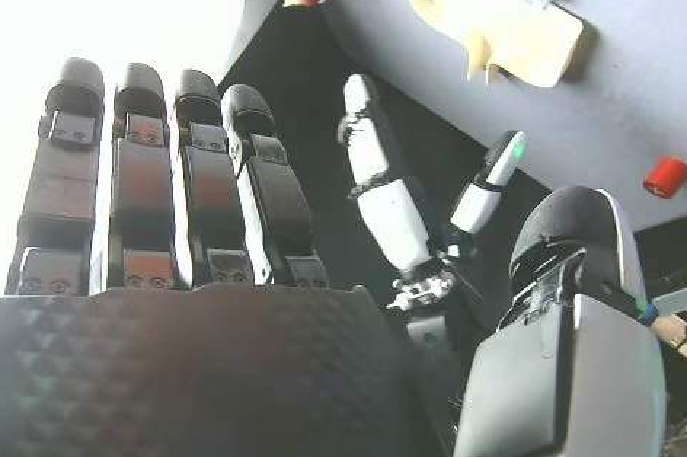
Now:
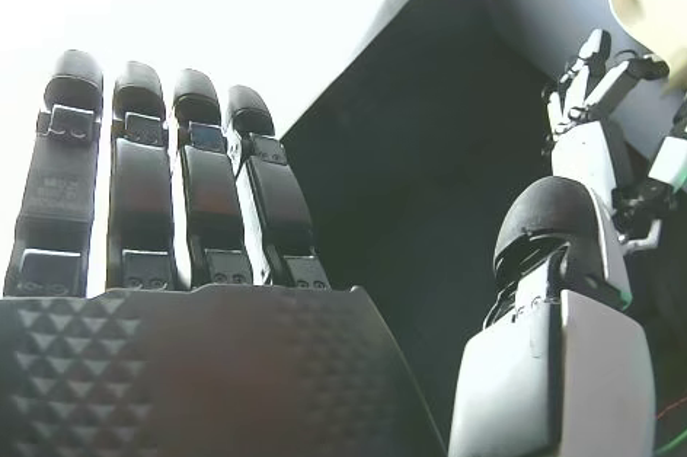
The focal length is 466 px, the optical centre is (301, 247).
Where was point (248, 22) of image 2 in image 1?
[105, 58]
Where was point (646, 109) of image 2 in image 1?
[477, 102]
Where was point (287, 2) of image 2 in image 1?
[142, 36]
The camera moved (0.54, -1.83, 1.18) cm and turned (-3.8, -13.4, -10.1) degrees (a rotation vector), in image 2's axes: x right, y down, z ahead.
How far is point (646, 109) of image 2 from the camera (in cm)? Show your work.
Match in image 1: (477, 102)
Lens distortion: too large to triangulate
Estimated depth ≈ 53.8 cm
